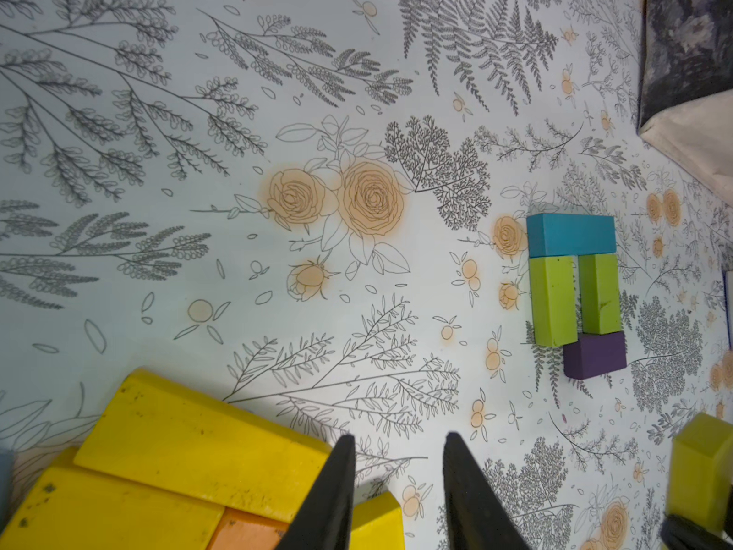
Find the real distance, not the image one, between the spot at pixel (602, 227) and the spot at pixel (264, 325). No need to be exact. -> Approximately 10 in.
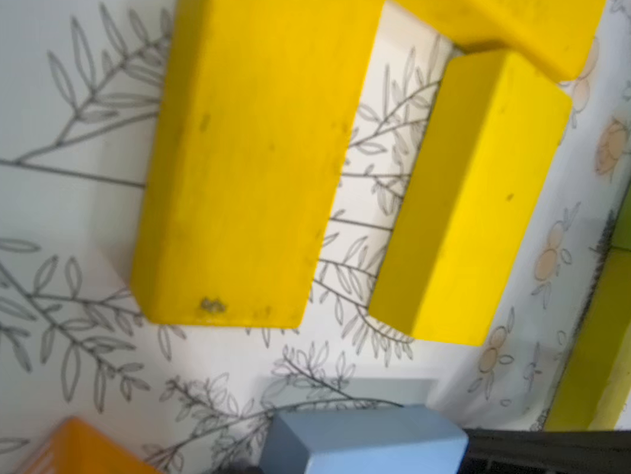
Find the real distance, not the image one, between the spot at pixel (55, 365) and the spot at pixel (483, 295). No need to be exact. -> Approximately 4 in.
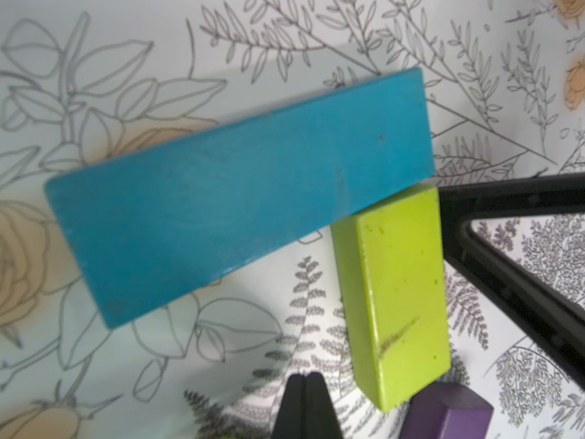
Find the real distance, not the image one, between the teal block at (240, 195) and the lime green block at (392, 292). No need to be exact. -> Approximately 2 in.
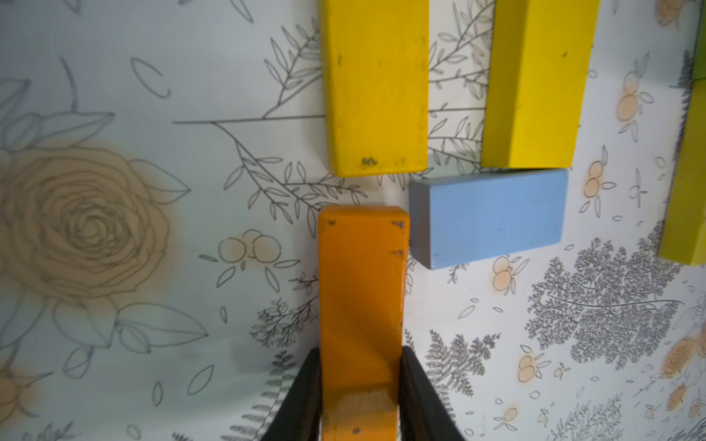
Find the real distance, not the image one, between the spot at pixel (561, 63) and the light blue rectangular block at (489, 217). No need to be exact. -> Approximately 2 in.
